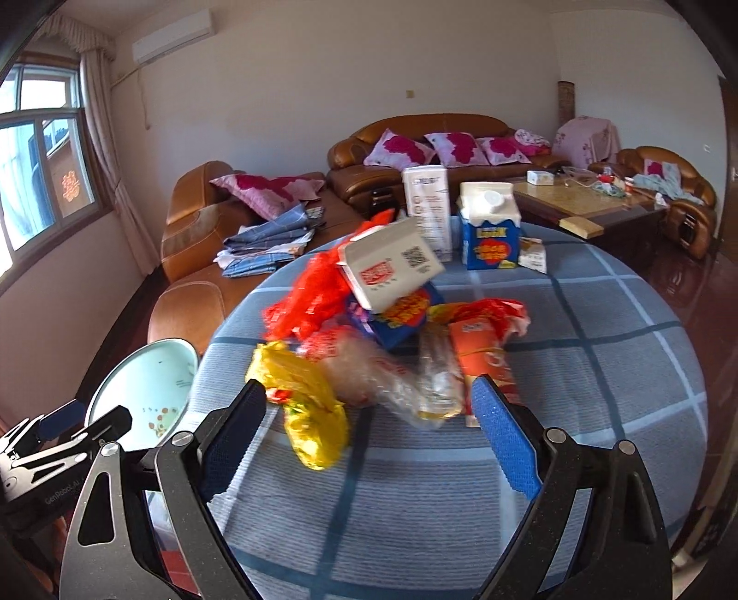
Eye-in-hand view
Q: With only rightward moves allowed in the camera's view, which of the crumpled yellow wrapper or the red packet located at <485, 355> should be moved to close the gap between them?
Options: the crumpled yellow wrapper | the red packet
A: the crumpled yellow wrapper
Q: In the camera image, which one lacks the other on its left side: the red packet located at <485, 355> or the crumpled yellow wrapper?
Options: the crumpled yellow wrapper | the red packet
A: the crumpled yellow wrapper
